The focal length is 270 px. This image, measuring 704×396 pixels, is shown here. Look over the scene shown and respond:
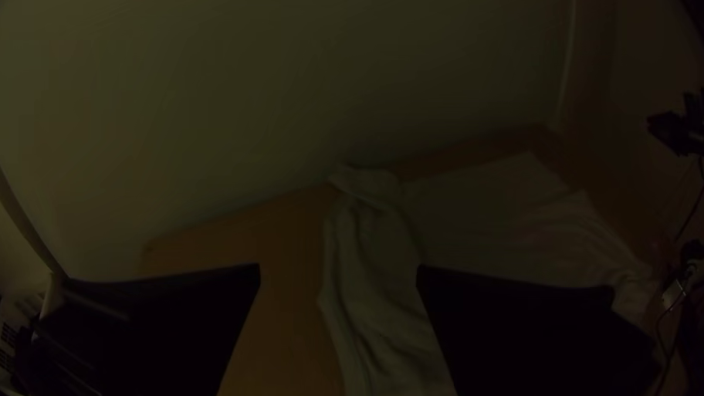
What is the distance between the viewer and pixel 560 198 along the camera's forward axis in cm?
47.9

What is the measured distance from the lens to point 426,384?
249mm

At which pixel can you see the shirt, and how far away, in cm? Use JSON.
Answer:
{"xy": [371, 292], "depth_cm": 35.5}

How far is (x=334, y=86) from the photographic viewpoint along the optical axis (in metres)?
0.466

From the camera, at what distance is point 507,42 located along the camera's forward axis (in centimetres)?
57.1

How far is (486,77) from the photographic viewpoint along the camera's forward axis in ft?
2.015

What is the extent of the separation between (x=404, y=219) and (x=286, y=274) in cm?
22.0

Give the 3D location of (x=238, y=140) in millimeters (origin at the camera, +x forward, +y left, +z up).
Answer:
(443, 202, 105)

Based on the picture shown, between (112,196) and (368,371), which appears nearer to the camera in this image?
(368,371)

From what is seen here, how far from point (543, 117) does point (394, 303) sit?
1.016 m

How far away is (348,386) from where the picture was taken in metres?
0.256

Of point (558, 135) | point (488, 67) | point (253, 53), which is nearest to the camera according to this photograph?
point (253, 53)

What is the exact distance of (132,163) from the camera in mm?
355

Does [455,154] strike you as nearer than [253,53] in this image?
No

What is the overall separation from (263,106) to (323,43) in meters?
0.151

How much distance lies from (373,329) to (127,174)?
1.606ft

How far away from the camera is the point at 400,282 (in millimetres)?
365

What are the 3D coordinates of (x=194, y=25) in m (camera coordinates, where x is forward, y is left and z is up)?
(0.282, 0.227, 0.258)
